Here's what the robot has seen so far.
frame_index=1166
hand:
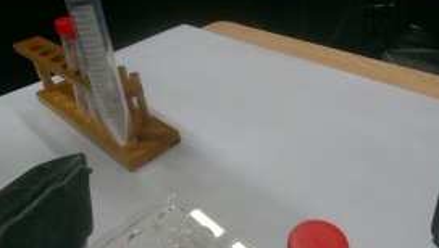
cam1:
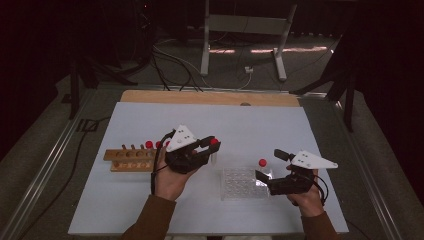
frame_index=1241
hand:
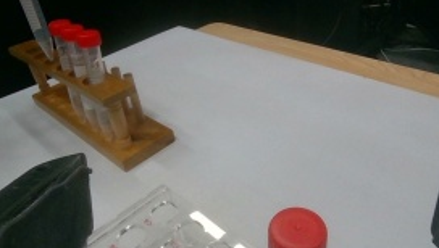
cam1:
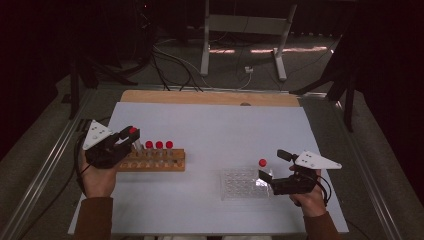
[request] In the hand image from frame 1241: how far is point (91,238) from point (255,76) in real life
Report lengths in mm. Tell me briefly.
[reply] It comes to 352mm.
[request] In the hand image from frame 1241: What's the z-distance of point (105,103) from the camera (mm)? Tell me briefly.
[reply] Depth: 317mm.
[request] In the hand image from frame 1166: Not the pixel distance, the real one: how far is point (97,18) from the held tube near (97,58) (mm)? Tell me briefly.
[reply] About 21mm, straight-line.
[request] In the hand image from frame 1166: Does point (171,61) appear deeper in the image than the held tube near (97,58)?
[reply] Yes.
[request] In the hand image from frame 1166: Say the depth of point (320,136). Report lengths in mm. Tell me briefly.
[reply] I'd estimate 370mm.
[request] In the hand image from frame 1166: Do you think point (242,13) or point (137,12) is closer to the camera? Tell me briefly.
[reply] Point (137,12) is closer.
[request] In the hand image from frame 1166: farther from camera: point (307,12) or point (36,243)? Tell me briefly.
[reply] Point (307,12) is further.
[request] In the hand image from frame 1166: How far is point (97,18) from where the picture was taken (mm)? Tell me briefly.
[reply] I'd estimate 176mm.
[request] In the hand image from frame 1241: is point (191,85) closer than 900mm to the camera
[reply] Yes.
